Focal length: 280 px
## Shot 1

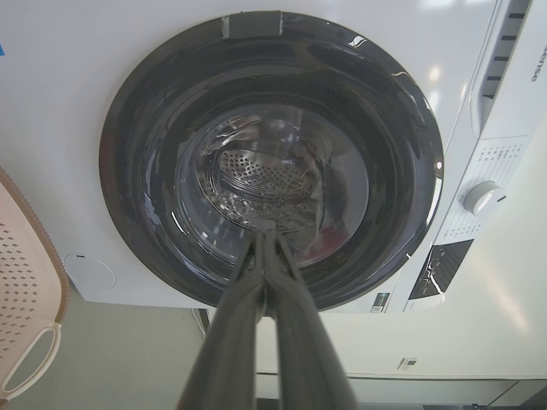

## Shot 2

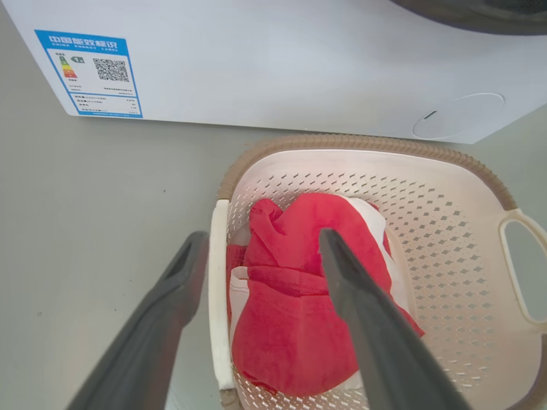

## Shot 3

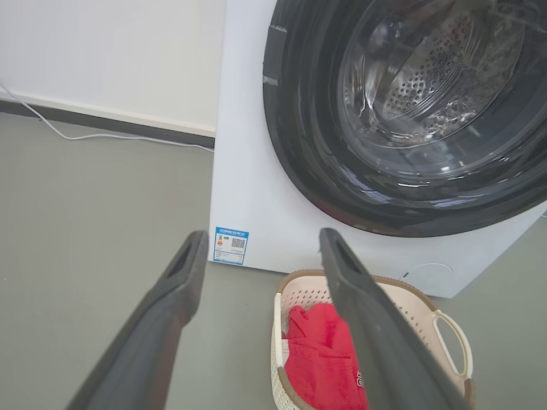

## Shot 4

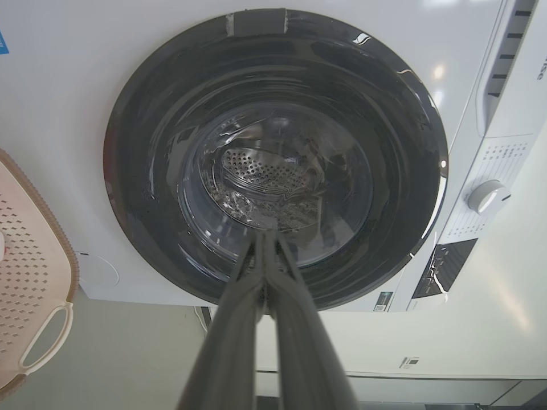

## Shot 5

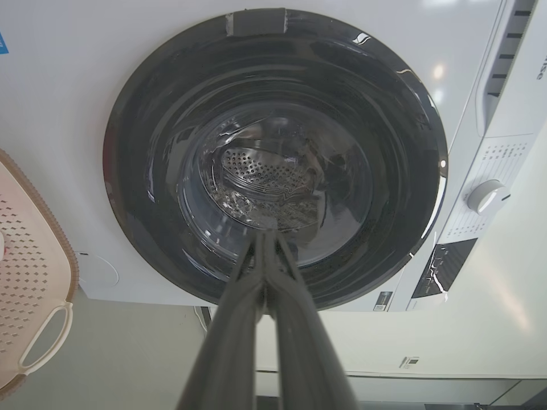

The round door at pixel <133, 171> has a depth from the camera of 15 inches.
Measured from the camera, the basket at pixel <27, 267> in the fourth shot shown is 16 inches away.
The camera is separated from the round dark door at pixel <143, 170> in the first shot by 15 inches.
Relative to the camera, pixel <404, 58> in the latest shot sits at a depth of 12 inches.
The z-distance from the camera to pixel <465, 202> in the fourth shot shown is 17 inches.
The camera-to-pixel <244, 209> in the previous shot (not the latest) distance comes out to 19 inches.
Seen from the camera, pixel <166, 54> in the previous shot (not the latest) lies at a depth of 12 inches.
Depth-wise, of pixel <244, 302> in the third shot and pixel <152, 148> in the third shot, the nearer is pixel <244, 302> in the third shot.
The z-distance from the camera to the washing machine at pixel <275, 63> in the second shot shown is 10 inches.
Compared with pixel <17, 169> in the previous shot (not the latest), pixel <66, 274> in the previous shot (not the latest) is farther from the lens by 4 inches.
